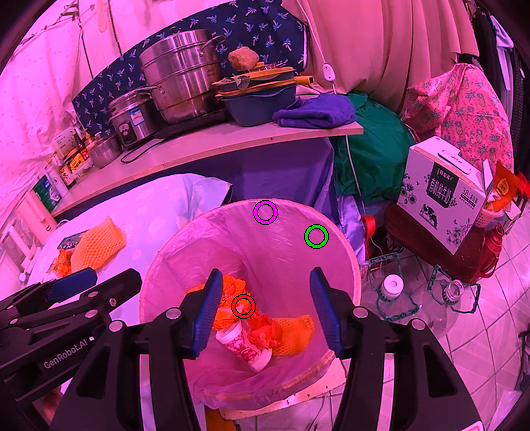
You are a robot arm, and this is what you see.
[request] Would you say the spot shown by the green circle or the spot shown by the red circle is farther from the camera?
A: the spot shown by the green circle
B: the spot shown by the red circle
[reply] B
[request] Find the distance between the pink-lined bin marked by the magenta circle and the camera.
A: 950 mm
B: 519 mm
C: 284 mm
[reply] C
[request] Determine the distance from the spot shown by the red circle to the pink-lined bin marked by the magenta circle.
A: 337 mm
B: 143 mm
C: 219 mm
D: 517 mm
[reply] B
